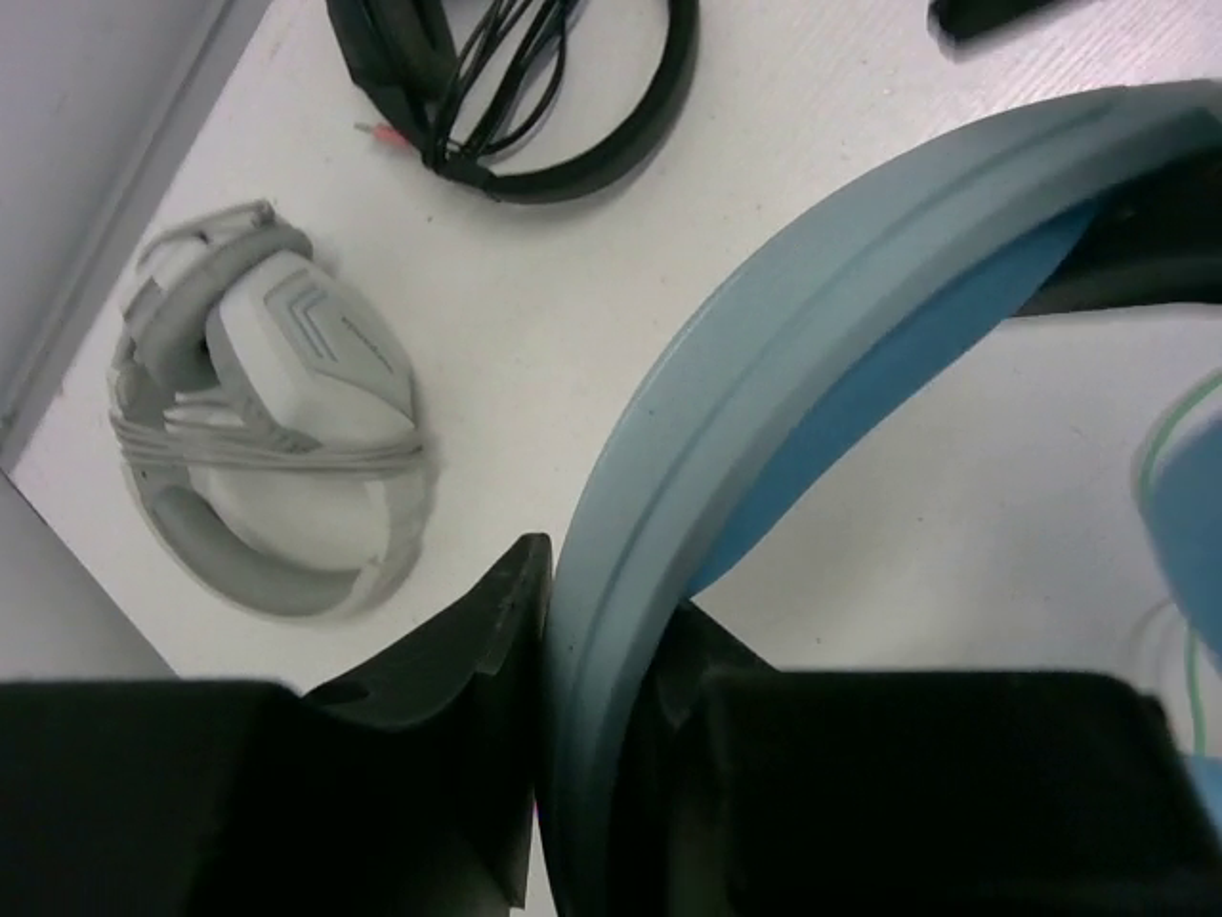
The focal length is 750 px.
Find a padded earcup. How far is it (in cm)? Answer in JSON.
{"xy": [239, 392], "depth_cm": 35.8}
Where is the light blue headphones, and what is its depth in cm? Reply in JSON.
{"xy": [892, 276], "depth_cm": 8.0}
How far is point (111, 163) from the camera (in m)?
0.500
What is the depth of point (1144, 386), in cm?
32.1
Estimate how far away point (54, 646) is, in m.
0.536
